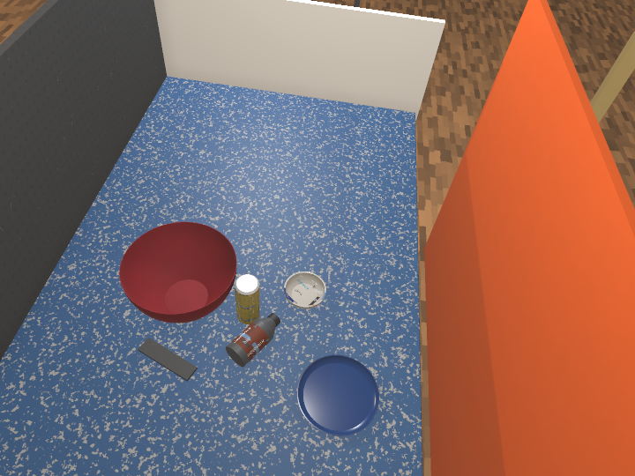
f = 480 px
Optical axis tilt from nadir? 40°
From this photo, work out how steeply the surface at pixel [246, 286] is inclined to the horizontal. 0°
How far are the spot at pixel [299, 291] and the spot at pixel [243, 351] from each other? 22.7 centimetres
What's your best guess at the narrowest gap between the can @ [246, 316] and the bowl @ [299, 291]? 6.8 centimetres
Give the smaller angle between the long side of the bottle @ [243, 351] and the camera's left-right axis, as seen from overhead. 50°
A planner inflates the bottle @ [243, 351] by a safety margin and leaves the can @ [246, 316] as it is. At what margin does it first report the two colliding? 1.0 centimetres
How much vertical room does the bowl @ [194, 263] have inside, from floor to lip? 13.0 centimetres
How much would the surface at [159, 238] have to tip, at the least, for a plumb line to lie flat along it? 14°
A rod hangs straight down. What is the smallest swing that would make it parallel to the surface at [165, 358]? 90°
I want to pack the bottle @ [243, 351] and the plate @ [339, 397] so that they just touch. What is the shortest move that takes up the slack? 9.8 centimetres
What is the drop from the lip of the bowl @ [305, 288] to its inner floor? 2.4 centimetres
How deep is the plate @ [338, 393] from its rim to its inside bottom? 1.2 centimetres
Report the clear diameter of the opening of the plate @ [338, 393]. 17.0 centimetres
